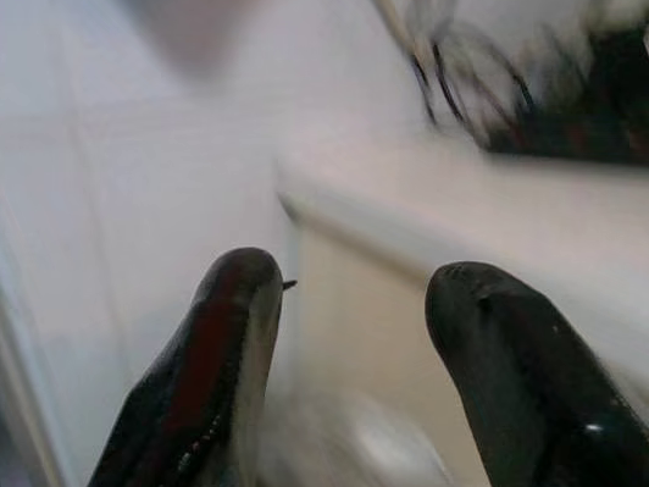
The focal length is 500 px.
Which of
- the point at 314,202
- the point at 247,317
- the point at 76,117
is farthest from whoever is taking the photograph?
the point at 314,202

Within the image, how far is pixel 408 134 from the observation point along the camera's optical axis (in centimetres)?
48.4

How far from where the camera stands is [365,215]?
342mm

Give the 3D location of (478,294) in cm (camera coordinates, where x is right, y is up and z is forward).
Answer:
(2.5, -0.8, 7.9)

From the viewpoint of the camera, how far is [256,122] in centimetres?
36.9

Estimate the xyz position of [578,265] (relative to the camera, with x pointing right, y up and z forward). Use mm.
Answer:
(143, -12, 279)

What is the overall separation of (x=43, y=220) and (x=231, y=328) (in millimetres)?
281

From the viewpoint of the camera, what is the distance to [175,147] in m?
0.335

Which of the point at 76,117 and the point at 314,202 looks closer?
the point at 76,117

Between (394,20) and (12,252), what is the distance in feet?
1.097

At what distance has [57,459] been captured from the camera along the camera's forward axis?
1.243 ft

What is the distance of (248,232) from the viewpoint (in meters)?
0.405

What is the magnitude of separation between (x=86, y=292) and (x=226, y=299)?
302 mm

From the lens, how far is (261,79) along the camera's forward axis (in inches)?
14.07

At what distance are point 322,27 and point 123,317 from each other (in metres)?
0.264

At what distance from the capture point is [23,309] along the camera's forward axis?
314 millimetres

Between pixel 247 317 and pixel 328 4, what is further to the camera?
pixel 328 4

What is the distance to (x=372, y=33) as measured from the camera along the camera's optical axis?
411 millimetres

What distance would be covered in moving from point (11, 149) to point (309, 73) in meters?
0.212

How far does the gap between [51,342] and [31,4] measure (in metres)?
0.211

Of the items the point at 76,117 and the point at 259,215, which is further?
the point at 259,215

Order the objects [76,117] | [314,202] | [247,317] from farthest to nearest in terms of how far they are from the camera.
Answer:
[314,202] > [76,117] > [247,317]

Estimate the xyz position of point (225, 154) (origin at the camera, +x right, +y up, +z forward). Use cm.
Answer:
(-7.3, 6.5, 36.2)
